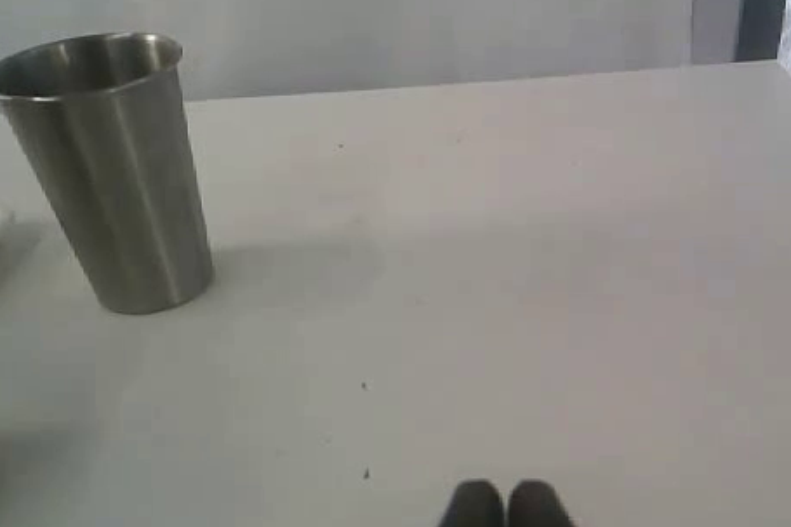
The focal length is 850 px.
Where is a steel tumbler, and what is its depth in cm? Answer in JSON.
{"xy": [108, 169], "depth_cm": 38.2}
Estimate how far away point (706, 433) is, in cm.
35.0
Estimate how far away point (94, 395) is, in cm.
38.7
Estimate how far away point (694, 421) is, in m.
0.36
